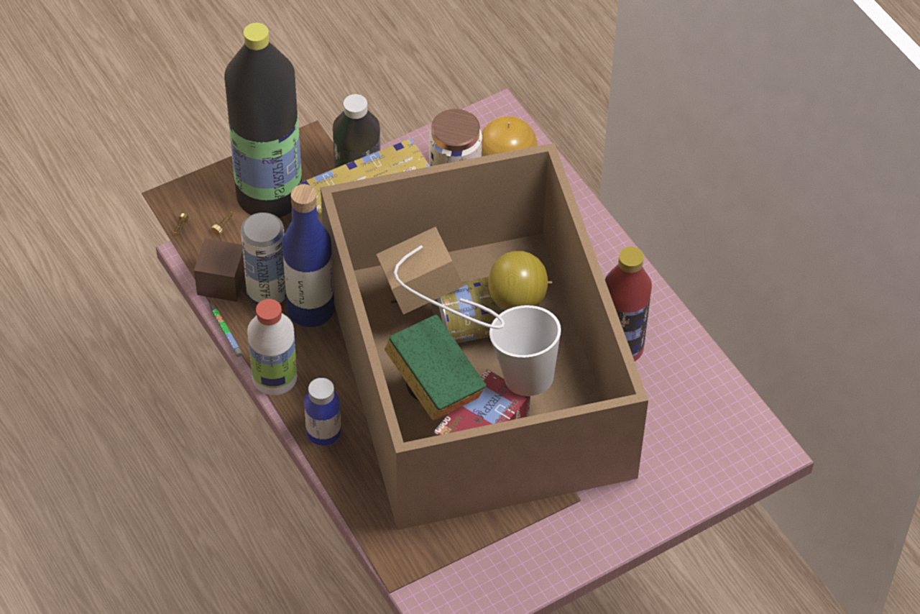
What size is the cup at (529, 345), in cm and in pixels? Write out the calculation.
Actual size ~ 10.5 cm
Edge pixels: (517, 307), (544, 390)
Size in the image = sqrt((544 - 517)**2 + (390 - 307)**2) = 87 px
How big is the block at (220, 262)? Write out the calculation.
Actual size ~ 7.3 cm
Edge pixels: (215, 298), (224, 242)
Size in the image = sqrt((224 - 215)**2 + (298 - 242)**2) = 57 px
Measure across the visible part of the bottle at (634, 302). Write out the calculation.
Actual size ~ 4.4 cm
Edge pixels: (615, 308), (650, 298)
Size in the image = sqrt((650 - 615)**2 + (308 - 298)**2) = 36 px
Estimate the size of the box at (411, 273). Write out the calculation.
Actual size ~ 8.0 cm
Edge pixels: (390, 284), (449, 256)
Size in the image = sqrt((449 - 390)**2 + (284 - 256)**2) = 65 px
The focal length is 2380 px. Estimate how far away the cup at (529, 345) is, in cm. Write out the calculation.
Distance = focal length * actual size / size in the image = 2380 * 10.5 / 87 = 287.2 cm
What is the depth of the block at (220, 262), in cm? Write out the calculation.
Distance = focal length * actual size / size in the image = 2380 * 7.3 / 57 = 304.8 cm
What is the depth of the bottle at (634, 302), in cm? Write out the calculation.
Distance = focal length * actual size / size in the image = 2380 * 4.4 / 36 = 290.9 cm
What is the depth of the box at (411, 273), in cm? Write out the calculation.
Distance = focal length * actual size / size in the image = 2380 * 8.0 / 65 = 292.9 cm
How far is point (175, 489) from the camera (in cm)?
357.4
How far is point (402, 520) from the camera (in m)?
2.821
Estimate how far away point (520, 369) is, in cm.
280.9
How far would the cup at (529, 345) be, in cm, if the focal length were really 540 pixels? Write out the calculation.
Distance = focal length * actual size / size in the image = 540 * 10.5 / 87 = 65.2 cm
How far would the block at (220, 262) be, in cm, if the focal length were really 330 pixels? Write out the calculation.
Distance = focal length * actual size / size in the image = 330 * 7.3 / 57 = 42.3 cm
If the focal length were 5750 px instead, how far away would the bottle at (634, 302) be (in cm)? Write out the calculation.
Distance = focal length * actual size / size in the image = 5750 * 4.4 / 36 = 702.8 cm
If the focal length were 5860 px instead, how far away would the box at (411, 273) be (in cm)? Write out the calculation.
Distance = focal length * actual size / size in the image = 5860 * 8.0 / 65 = 721.2 cm
